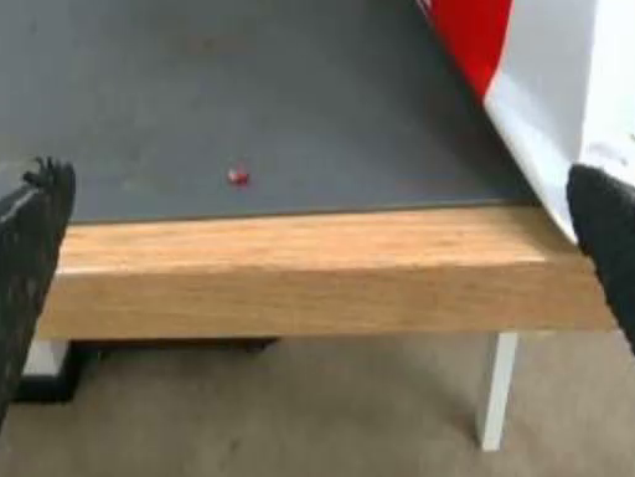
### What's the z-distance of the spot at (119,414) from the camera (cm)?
114.2

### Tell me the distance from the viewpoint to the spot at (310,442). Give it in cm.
110.0

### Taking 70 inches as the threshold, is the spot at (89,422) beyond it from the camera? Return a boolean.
false

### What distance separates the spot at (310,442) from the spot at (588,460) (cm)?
48.2

